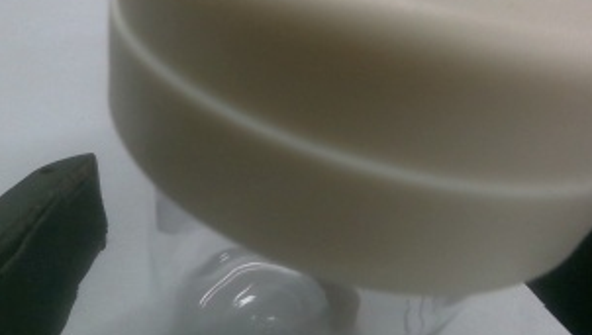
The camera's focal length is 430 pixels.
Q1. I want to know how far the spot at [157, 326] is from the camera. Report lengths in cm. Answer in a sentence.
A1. The distance from the camera to the spot at [157, 326] is 12.6cm.

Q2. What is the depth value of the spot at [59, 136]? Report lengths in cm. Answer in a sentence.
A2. The spot at [59, 136] lies at roughly 17.9cm from the camera.

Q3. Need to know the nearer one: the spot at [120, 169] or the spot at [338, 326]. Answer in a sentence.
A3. Measured from the camera, the closer of the spot at [120, 169] and the spot at [338, 326] is the spot at [338, 326].

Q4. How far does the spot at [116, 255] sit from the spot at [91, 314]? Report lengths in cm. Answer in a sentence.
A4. The spot at [91, 314] and the spot at [116, 255] sit about 2.2cm from each other.

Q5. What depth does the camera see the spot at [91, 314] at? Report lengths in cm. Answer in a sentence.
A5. Measured from the camera, the spot at [91, 314] is 12.5cm away.

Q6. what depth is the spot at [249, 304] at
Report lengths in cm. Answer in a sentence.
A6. In camera coordinates, the spot at [249, 304] has a depth of 13.0cm.

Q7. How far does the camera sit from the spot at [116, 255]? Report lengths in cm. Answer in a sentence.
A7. The depth of the spot at [116, 255] is 14.1cm.

